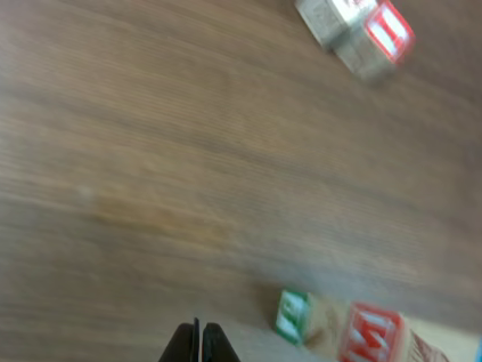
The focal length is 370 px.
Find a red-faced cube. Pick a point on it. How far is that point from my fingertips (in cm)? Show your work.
Where the fingertips would meet: pixel (199, 340), depth: about 9.5 cm
Red-faced cube: pixel (375, 49), depth: about 23.3 cm
Forward = object depth - fingertip depth = 23.3 - 9.5 = 13.8 cm
Right of the fingertips: about 11.1 cm
Down from the fingertips: about -13.3 cm
Total distance = sqrt(forward^2 + right^2 + down^2) = sqrt(13.8^2 + 11.1^2 + (-13.3)^2) = 22.1 cm
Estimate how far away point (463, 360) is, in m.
0.123
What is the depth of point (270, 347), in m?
0.229
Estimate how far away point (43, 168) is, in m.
0.194
